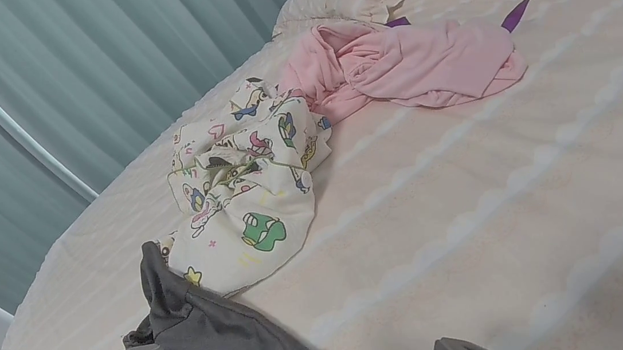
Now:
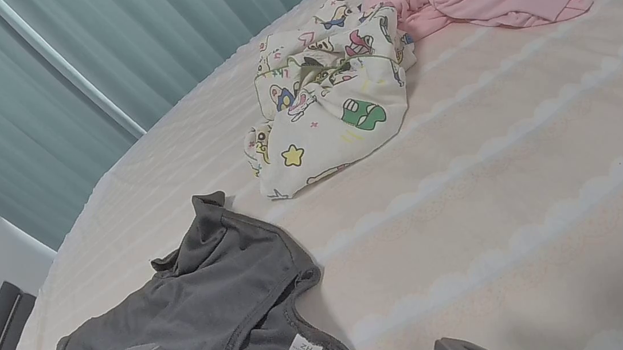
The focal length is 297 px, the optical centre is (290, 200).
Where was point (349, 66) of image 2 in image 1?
[256, 165]
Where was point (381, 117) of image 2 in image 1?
[281, 235]
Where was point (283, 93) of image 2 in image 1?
[195, 193]
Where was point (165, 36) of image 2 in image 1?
[114, 99]
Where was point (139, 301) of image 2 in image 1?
out of view
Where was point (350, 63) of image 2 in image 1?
[257, 162]
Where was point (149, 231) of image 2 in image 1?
[83, 325]
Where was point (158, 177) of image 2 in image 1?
[97, 259]
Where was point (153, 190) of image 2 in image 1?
[91, 274]
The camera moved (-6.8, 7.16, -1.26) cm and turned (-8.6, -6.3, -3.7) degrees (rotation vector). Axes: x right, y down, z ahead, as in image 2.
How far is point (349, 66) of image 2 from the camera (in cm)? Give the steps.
Match in image 1: (256, 165)
Lens distortion: too large to triangulate
Estimated depth ≈ 32.0 cm
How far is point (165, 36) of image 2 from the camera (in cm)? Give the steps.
Match in image 1: (114, 99)
Lens distortion: too large to triangulate
Estimated depth ≈ 133.1 cm
